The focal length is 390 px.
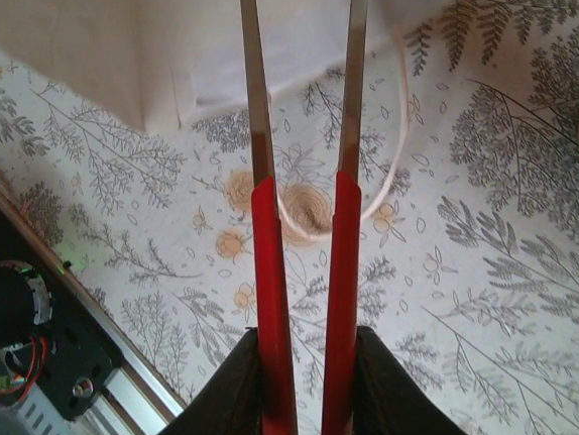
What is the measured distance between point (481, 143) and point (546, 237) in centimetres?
6.2

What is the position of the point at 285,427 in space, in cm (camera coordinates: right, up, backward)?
(-0.1, -4.3, -8.1)

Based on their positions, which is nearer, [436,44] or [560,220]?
[560,220]

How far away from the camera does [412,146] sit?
0.756 feet

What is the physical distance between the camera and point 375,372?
6.8 centimetres

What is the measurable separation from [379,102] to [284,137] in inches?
2.51

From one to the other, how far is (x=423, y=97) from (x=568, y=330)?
0.494 ft

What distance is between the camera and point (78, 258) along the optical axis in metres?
0.317

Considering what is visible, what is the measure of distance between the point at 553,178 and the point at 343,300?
0.181 m

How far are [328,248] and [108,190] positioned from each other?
179 mm

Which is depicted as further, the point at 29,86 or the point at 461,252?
the point at 29,86

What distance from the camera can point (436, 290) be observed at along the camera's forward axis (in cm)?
22.7

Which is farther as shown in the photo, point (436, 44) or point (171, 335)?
point (171, 335)

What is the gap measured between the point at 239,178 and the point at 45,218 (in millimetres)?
180

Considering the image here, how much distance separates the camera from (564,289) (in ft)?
0.671

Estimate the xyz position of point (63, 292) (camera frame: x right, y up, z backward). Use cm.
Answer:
(-17.7, -5.8, -31.0)

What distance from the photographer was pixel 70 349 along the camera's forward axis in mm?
302

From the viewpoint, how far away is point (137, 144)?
29.6cm

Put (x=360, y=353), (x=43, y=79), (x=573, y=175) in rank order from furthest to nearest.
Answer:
(x=43, y=79) → (x=573, y=175) → (x=360, y=353)

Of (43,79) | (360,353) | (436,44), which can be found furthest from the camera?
(43,79)

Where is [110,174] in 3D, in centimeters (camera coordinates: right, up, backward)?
(-13.8, 3.3, -30.5)

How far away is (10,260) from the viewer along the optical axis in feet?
1.024

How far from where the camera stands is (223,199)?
272mm
